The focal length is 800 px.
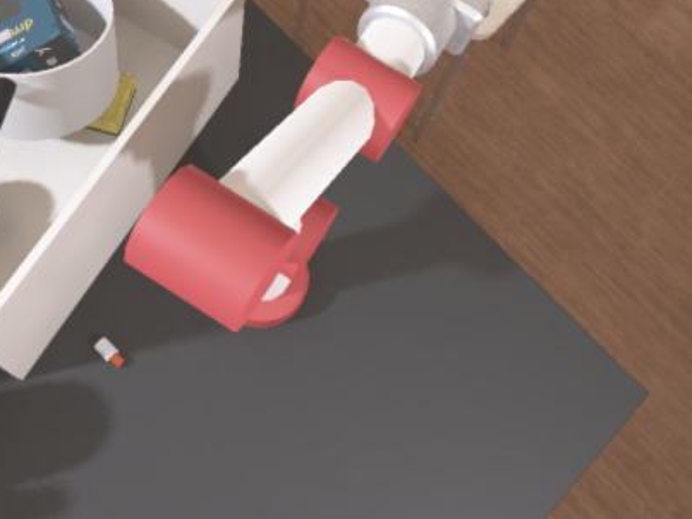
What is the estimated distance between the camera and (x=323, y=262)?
0.85 meters

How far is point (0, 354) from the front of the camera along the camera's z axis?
26.39 inches

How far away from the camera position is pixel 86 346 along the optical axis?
0.78 m

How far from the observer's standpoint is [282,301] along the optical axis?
793 millimetres

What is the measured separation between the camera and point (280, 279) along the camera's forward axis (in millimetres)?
735

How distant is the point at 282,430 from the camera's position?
789 mm

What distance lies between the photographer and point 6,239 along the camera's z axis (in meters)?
0.80
